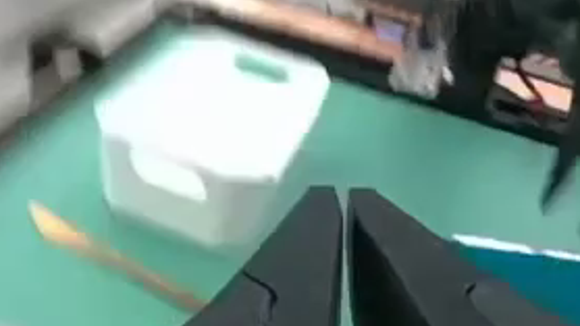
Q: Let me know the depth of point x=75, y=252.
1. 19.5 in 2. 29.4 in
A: 1. 19.5 in
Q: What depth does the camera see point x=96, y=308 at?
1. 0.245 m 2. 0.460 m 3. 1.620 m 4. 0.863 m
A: 2. 0.460 m
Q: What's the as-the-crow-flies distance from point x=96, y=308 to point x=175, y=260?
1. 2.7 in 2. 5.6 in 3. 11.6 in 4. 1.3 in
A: 1. 2.7 in
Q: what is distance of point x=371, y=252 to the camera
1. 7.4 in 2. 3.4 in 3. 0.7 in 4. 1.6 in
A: 2. 3.4 in
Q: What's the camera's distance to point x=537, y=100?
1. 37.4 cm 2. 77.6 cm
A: 2. 77.6 cm
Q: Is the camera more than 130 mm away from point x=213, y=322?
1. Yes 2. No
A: 2. No
